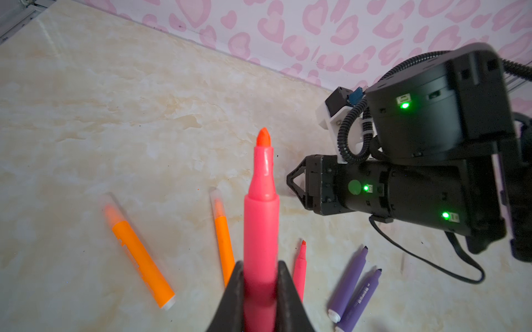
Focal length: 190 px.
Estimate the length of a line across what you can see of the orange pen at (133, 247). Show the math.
Physical size ≈ 13.8 cm
Edge pixels: (102, 197), (170, 306)
Size in pixels = √((170 − 102)² + (306 − 197)²) = 128 px
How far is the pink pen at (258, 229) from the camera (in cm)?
7.8
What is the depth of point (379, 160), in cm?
18.3
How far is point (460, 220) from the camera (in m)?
0.13
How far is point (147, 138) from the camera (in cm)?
27.2
